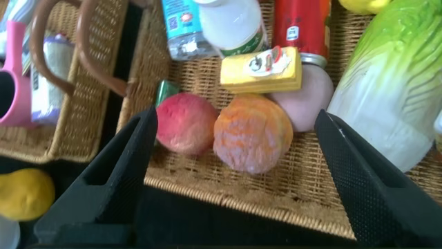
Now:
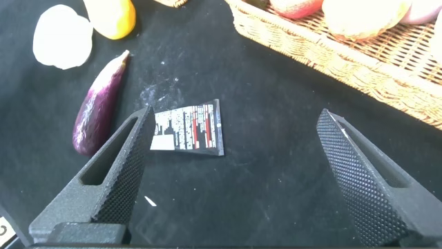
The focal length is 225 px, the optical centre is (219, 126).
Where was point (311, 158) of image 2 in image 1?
out of view
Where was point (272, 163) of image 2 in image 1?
out of view
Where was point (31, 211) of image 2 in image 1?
out of view
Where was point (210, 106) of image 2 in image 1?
out of view
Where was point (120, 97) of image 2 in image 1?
out of view
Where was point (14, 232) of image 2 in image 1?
out of view
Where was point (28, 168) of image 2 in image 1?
out of view
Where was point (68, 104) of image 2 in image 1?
out of view
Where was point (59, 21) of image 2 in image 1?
out of view
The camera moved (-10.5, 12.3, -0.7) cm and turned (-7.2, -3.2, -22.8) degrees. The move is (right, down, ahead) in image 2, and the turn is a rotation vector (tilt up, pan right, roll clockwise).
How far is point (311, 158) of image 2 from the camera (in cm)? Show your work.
Same point in image 1: out of view, so can't triangulate
Depth ~ 26.2 cm
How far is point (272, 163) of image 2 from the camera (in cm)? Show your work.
Same point in image 1: out of view, so can't triangulate
Depth ~ 27.4 cm
